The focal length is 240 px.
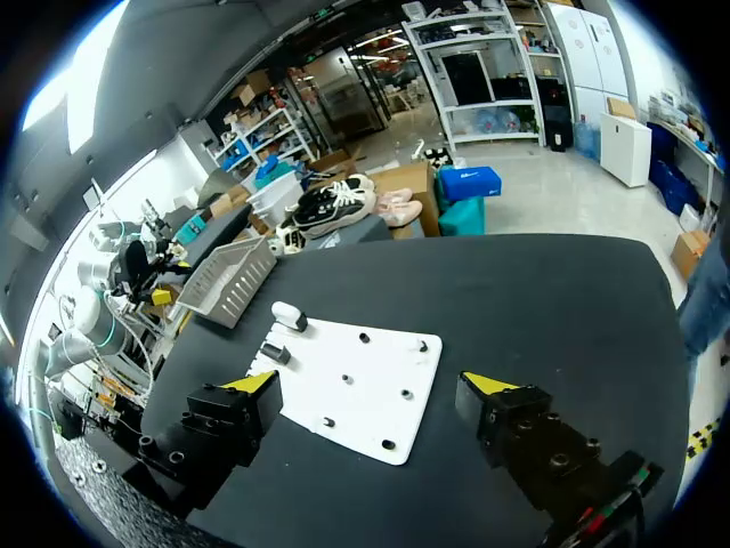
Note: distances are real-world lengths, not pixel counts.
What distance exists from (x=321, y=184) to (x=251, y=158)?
243.3 centimetres

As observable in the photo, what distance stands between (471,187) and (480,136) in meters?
1.883

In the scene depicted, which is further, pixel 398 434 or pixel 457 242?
pixel 457 242

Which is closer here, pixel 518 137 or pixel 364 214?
pixel 364 214

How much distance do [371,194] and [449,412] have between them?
2.396 ft

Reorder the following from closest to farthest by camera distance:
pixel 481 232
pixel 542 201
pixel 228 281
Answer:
1. pixel 228 281
2. pixel 481 232
3. pixel 542 201

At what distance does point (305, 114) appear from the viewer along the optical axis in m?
2.589

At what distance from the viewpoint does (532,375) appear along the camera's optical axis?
0.674 feet

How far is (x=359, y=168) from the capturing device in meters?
3.088

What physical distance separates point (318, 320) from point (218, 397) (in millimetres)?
321

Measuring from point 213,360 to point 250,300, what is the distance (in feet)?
0.558

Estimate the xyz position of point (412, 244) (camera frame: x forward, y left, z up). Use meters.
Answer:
(0.424, -0.076, 0.075)

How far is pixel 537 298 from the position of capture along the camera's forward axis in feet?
0.845

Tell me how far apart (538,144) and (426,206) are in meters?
2.371

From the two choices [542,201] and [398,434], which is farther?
[542,201]

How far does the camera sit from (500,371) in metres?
0.226

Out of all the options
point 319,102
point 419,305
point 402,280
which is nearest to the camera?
point 419,305

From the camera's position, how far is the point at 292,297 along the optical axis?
466mm

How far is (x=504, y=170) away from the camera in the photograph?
1.838 metres

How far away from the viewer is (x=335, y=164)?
261.8 cm

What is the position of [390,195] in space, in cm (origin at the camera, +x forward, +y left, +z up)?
(98.2, -8.9, 39.1)

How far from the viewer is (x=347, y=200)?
779mm

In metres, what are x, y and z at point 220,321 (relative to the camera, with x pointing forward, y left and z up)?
(0.461, 0.334, -0.078)
